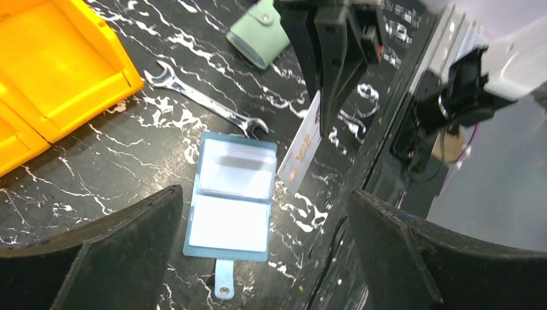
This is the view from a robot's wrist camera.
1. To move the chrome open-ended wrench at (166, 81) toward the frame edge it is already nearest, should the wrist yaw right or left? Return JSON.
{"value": "right"}
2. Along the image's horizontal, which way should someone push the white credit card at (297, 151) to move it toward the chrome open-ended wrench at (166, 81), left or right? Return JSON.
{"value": "left"}
